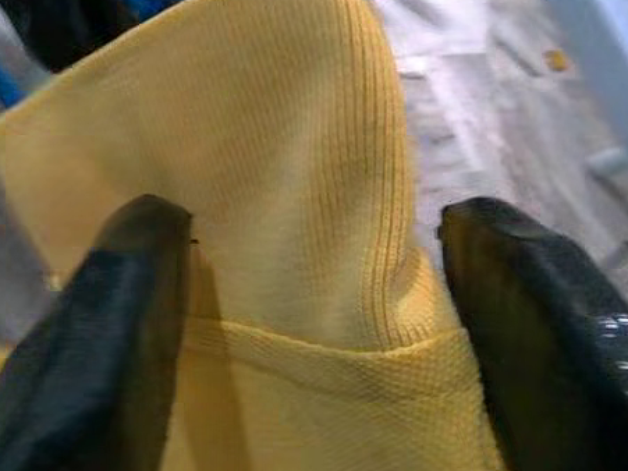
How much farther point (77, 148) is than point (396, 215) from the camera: 3.1cm.
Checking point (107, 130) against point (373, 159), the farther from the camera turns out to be point (107, 130).
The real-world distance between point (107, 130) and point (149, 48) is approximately 1.9cm.
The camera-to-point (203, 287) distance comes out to 9.9cm.
